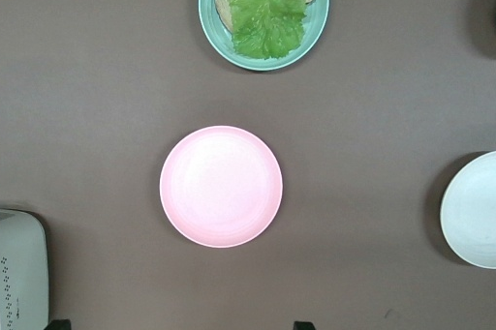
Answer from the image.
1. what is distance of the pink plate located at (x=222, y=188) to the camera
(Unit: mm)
Maybe 628 millimetres.
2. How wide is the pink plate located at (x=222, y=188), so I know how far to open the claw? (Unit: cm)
Roughly 20.0 centimetres.
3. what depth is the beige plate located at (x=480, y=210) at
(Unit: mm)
Close to 608 millimetres.
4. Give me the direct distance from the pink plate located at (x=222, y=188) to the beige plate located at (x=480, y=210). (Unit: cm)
Roughly 42.3 centimetres in a straight line.
